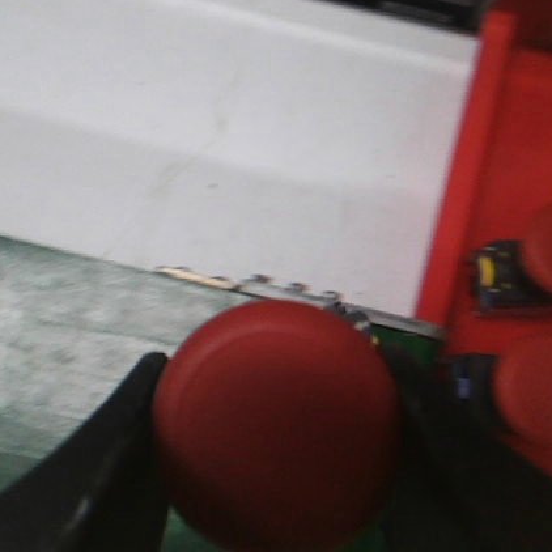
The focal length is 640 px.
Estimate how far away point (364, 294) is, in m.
0.31
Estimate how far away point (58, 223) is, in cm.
31.5
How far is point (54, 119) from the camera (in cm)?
33.3
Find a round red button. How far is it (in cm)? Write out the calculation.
Location: (277, 398)
Opposite edges: (155, 426), (398, 426)
Size in the image = 398 - 155 = 243 px
Physical size ≈ 3.5 cm
Distance = focal length × physical size / size in the image = 640 × 3.5 / 243 = 9.2 cm
